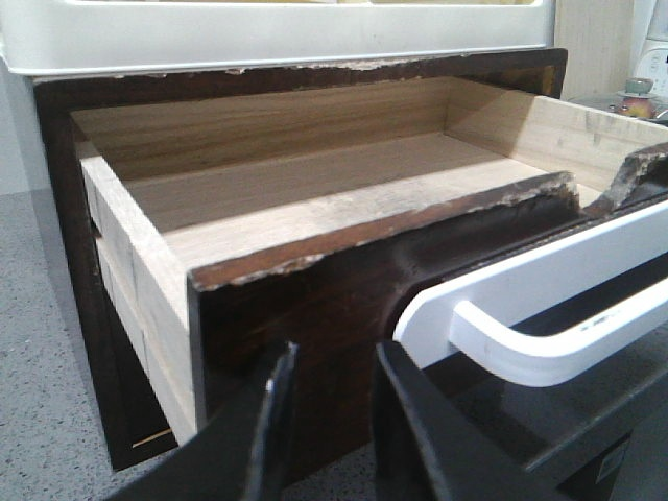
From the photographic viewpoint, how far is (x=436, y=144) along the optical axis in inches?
16.98

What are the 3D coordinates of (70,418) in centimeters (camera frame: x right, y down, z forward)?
(-16.3, 11.6, 32.2)

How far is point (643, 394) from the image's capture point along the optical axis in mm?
358

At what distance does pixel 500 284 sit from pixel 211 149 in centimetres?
23.4

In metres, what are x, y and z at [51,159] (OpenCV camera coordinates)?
(-0.114, -0.029, 0.210)

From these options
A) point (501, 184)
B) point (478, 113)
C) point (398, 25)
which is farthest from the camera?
point (478, 113)

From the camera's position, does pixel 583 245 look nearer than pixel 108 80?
Yes

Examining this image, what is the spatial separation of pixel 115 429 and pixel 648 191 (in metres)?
0.28

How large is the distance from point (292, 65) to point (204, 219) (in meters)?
0.10

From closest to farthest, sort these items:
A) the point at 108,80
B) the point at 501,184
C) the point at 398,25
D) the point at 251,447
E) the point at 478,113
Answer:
the point at 251,447
the point at 108,80
the point at 398,25
the point at 501,184
the point at 478,113

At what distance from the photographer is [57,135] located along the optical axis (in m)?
0.21

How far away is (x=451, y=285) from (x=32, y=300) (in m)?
0.41

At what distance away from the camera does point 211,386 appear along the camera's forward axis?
11.9 centimetres

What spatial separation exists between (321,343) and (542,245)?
88 millimetres

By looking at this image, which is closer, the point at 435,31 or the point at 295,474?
the point at 295,474

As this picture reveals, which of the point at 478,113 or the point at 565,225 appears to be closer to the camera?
the point at 565,225

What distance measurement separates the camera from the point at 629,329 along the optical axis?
159mm

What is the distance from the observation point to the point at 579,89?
121.3 cm

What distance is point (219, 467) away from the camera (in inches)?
2.43

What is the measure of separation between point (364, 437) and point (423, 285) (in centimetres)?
5.4

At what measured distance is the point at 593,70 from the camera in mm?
1224

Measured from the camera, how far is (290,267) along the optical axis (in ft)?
0.39

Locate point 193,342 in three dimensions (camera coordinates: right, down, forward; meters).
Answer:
(-0.032, 0.026, 0.117)
